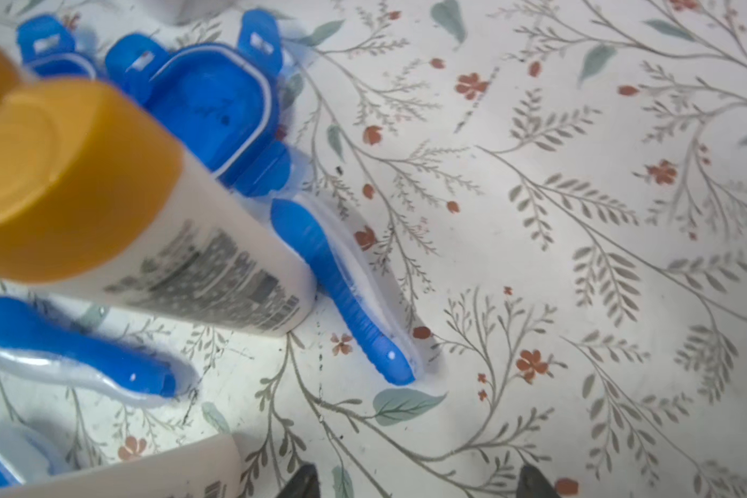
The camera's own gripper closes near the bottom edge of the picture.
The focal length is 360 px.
I need to point straight at the white orange-capped bottle at x=63, y=195. How much left/right, how much up/down in cm? Answer: 6 cm to the left and 7 cm up.
